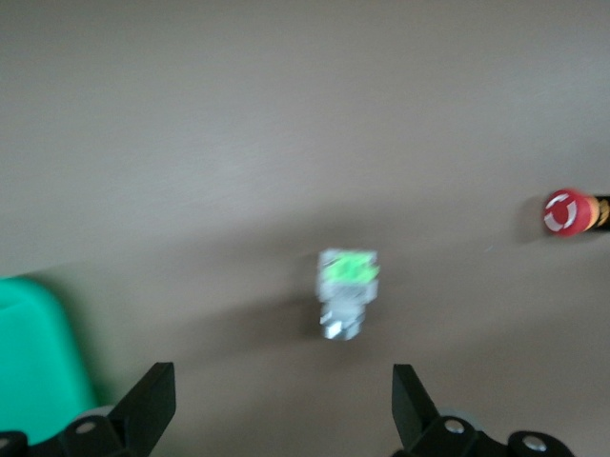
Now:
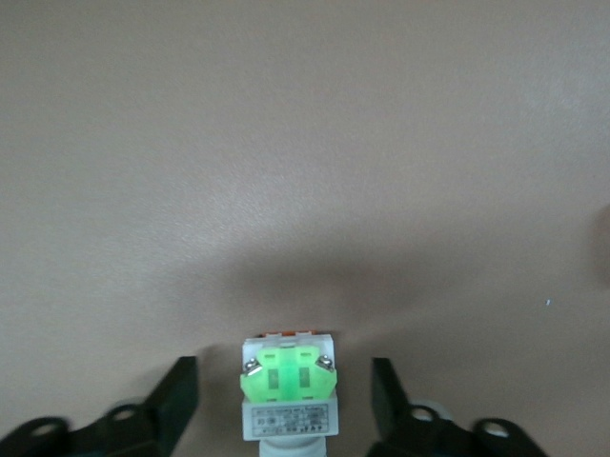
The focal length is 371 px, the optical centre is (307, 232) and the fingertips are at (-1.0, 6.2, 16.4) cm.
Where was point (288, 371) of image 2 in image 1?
[349, 267]
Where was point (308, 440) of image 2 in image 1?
[355, 303]
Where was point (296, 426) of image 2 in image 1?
[351, 295]
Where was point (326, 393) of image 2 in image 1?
[367, 280]
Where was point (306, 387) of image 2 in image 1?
[357, 276]
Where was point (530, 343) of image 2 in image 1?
[477, 268]
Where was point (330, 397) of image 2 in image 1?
[369, 283]
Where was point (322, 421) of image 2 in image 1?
[364, 294]
